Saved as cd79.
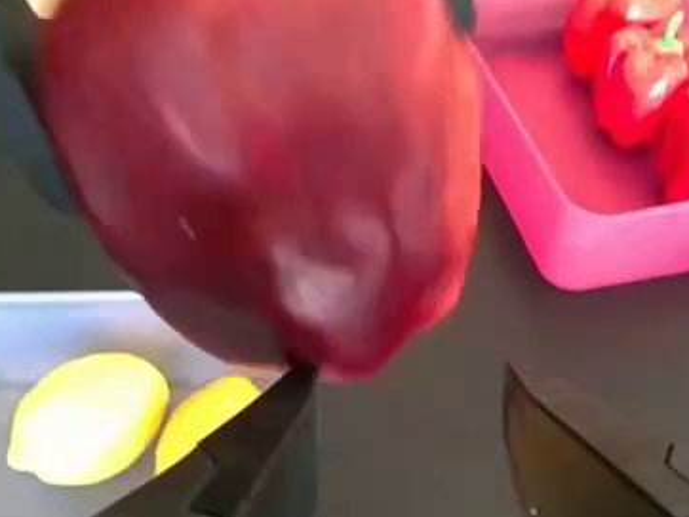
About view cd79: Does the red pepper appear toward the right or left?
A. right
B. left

A

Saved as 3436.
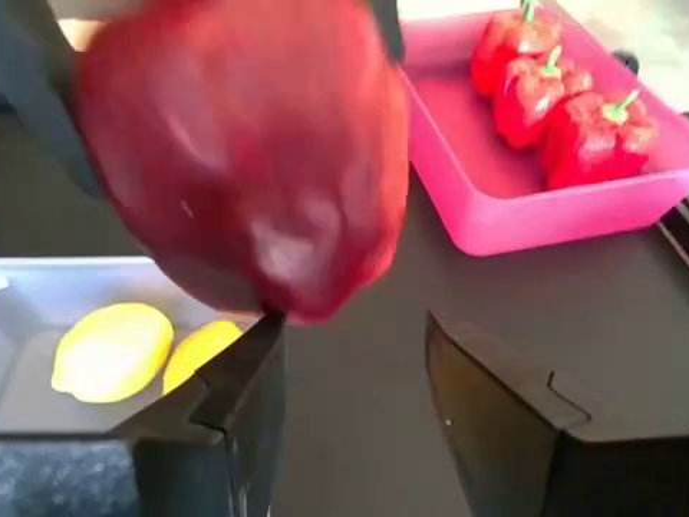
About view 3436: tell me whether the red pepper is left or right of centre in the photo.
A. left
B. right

B

